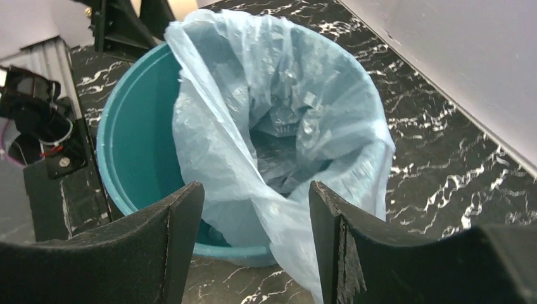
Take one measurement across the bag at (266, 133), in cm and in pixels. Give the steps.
Actual size ≈ 21.0 cm
Endpoints: (204, 220), (334, 42)
Size in the image = √((334 - 204)² + (220 - 42)²) = 220 px
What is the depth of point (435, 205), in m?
0.475
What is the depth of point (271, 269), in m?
0.431
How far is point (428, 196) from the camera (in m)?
0.484
